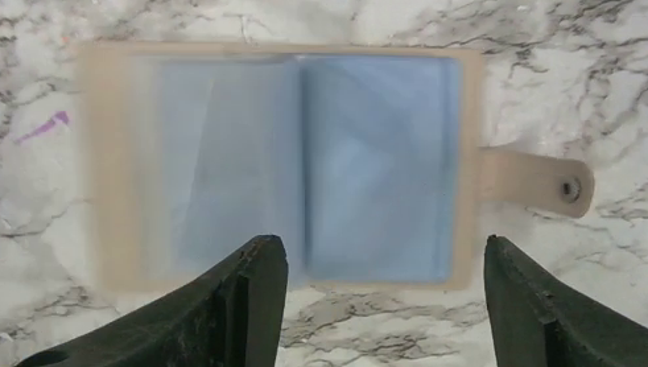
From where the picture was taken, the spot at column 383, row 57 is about 23 centimeters away.
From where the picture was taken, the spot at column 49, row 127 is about 26 centimeters away.
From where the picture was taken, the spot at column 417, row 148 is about 24 centimeters away.
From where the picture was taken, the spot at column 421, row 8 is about 22 centimeters away.
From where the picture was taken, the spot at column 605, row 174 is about 23 centimeters away.
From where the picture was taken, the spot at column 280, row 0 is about 23 centimeters away.
